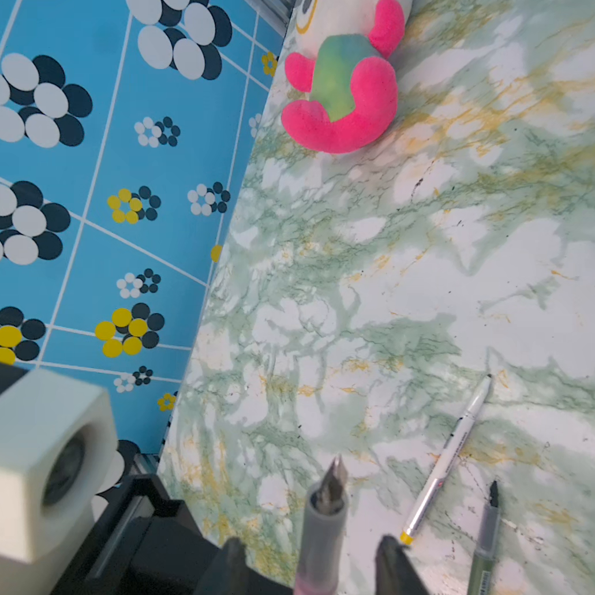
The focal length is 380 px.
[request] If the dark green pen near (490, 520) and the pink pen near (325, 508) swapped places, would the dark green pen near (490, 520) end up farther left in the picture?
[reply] Yes.
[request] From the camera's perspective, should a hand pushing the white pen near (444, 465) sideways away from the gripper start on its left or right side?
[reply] Left.
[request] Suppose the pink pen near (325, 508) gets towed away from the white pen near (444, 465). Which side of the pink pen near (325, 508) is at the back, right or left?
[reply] Right.
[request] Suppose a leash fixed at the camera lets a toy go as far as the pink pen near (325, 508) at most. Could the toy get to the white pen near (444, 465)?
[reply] No.
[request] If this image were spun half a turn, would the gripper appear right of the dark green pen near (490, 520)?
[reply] Yes.
